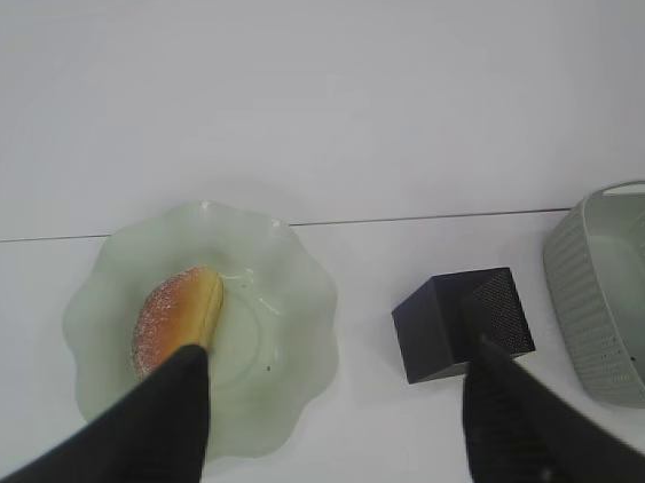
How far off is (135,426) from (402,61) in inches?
26.02

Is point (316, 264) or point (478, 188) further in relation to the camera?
point (478, 188)

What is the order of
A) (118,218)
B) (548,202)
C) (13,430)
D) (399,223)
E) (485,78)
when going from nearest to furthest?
(13,430) → (118,218) → (399,223) → (548,202) → (485,78)

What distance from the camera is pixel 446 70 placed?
0.694 m

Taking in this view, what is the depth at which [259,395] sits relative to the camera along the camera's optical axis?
492 mm

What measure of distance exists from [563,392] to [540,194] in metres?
0.223

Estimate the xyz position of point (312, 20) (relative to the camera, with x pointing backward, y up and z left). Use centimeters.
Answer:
(-68.0, 26.8, 1.2)

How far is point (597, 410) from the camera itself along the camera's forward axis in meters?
0.564

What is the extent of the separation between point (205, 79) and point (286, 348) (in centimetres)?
31.0

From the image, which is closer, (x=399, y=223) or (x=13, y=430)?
(x=13, y=430)

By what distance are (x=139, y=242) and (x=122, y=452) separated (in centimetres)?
42.6

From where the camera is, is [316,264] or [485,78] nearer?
[316,264]

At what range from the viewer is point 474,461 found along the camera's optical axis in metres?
0.113

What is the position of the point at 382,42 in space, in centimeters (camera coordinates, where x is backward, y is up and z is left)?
(-68.9, 24.4, -7.3)

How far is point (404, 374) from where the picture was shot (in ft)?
1.758

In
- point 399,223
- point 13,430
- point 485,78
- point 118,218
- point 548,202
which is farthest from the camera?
point 485,78

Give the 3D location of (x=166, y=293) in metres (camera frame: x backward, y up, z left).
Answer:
(-0.461, -0.042, 0.127)

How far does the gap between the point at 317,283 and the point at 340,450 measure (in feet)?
0.484

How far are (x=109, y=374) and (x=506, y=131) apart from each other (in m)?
0.510

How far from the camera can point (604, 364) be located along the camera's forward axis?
1.701 feet

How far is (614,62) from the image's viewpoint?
75.8 cm

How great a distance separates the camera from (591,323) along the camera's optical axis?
531mm

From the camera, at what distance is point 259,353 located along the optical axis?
514 mm
